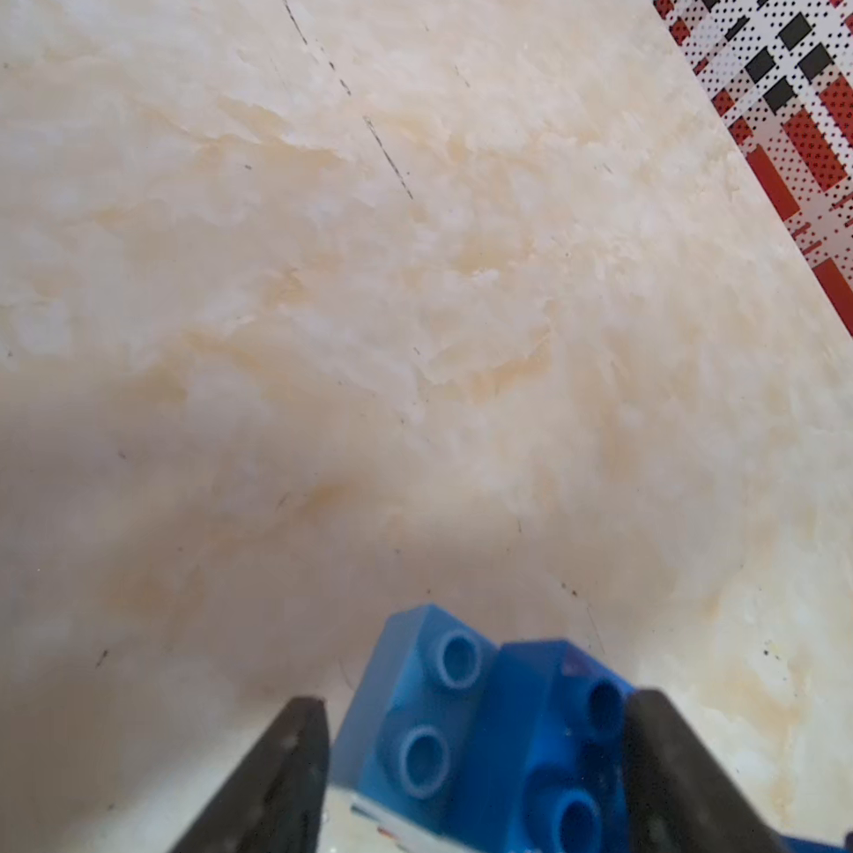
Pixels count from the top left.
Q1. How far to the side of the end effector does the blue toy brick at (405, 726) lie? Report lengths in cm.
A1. 1.2 centimeters to the left.

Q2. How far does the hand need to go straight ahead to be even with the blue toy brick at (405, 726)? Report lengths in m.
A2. 0.006 meters.

